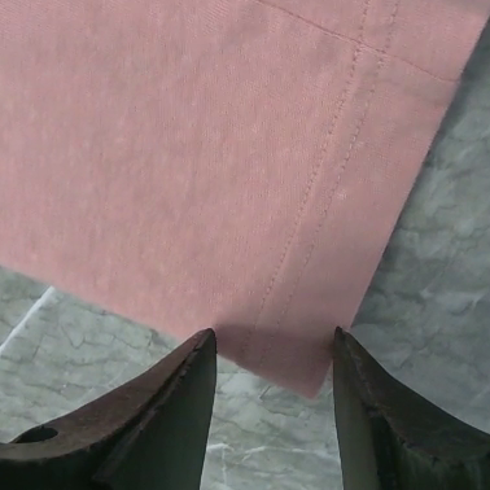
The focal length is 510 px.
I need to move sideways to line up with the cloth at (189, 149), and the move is 23 mm to the left.
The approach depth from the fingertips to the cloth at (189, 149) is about 36 mm.
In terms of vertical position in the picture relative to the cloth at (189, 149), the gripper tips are further down.
